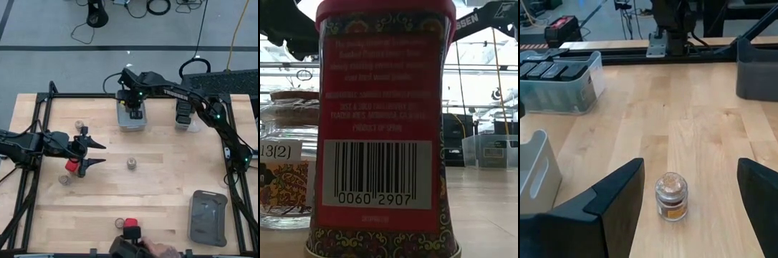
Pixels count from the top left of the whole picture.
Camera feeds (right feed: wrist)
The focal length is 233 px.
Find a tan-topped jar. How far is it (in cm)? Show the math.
Pixel: (672, 197)
Endpoints: (655, 196), (687, 196)
Size in pixels = 687 - 655 = 32 px
Actual size: about 3.7 cm
Distance = focal length * actual size / size in pixels = 233 * 3.7 / 32 = 26.9 cm
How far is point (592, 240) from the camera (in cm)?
5.2
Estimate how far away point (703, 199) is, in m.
0.320
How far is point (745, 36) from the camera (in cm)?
57.7
